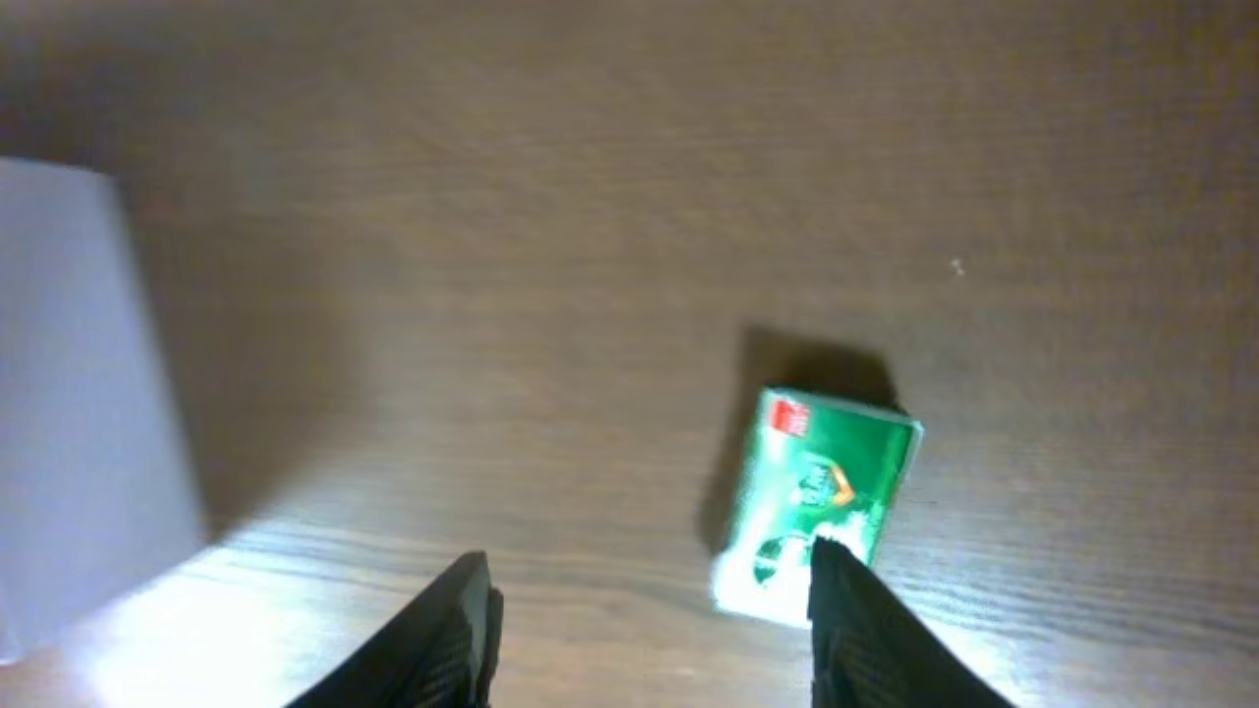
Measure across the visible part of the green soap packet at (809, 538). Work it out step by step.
Actual span ≈ 8.2 cm
Edge pixels: (787, 623), (845, 400)
Span in pixels = √((845 − 787)² + (623 − 400)²) = 230 px
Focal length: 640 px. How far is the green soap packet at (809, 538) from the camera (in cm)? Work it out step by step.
Depth = focal length × actual span ÷ span in pixels = 640 × 8.2 ÷ 230 = 22.8 cm
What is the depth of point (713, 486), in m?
0.265
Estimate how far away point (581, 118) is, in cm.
25.3
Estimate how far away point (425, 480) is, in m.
0.289
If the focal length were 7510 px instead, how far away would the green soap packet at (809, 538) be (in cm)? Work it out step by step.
Depth = focal length × actual span ÷ span in pixels = 7510 × 8.2 ÷ 230 = 267.7 cm
